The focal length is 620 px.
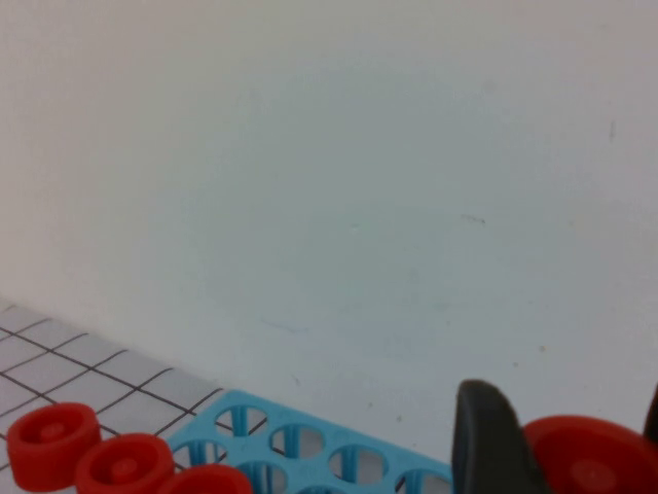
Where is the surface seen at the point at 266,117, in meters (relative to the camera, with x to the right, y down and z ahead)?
(-0.029, -0.073, 0.325)

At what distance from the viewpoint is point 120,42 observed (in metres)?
0.366

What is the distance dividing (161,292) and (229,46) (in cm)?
16.5

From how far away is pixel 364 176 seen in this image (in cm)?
30.4

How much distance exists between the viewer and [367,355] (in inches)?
13.05

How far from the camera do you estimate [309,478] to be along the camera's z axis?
0.814ft

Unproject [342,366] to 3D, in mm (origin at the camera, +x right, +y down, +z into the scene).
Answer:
(12, 61, 342)

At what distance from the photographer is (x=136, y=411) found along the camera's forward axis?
1.251 feet

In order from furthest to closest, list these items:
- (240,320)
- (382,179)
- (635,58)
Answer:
(240,320) > (382,179) > (635,58)

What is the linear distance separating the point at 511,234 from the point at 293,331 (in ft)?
0.455

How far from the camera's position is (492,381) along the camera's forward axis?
29.7cm

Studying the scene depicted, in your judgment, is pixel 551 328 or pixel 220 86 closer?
pixel 551 328

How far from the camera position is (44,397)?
1.298 feet

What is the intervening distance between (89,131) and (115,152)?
0.081ft

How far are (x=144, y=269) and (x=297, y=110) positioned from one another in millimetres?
162

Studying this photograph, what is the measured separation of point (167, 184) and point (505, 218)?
8.02 inches

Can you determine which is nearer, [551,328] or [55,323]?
[551,328]

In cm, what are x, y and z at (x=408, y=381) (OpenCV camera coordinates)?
(4.5, 6.5, 32.2)

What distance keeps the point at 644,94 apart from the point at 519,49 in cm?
5.0

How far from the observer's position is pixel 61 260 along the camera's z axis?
0.455 meters

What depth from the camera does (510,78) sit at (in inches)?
10.15

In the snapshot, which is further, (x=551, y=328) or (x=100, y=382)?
(x=100, y=382)

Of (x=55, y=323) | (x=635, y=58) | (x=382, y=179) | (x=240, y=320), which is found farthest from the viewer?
(x=55, y=323)
